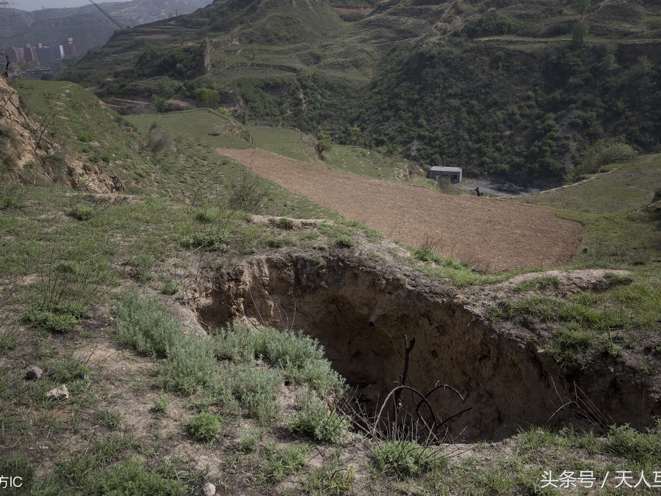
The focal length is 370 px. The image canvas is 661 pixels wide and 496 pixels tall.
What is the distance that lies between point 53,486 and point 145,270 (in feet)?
11.4

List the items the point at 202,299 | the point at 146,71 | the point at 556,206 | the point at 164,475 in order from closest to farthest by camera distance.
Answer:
the point at 164,475
the point at 202,299
the point at 556,206
the point at 146,71

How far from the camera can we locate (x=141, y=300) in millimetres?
4845

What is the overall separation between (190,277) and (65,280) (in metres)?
1.57

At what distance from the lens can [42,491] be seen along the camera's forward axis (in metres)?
2.44

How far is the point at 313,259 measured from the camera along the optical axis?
6.40m

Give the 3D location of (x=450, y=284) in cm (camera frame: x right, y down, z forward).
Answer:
(189, 57, 586)

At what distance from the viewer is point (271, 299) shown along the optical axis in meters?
6.39

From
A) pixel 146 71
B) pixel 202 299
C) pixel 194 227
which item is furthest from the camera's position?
pixel 146 71

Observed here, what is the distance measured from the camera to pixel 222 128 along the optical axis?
23.0 meters

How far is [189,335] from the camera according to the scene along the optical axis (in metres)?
4.65

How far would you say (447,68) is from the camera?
1879 inches

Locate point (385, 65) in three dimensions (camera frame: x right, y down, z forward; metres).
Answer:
(8.50, -28.33, 58.17)

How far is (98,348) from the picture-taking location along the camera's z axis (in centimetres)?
408

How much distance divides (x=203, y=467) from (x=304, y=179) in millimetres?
14928

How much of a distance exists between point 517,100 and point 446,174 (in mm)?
14515

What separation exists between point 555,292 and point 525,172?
40858 mm

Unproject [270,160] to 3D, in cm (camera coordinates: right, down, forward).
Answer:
(-315, -457, 1958)

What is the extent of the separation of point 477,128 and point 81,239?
4565cm

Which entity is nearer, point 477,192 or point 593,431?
point 593,431

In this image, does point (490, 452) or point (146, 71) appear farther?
point (146, 71)

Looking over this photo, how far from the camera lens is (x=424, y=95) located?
4715 cm

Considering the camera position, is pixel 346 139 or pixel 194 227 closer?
pixel 194 227
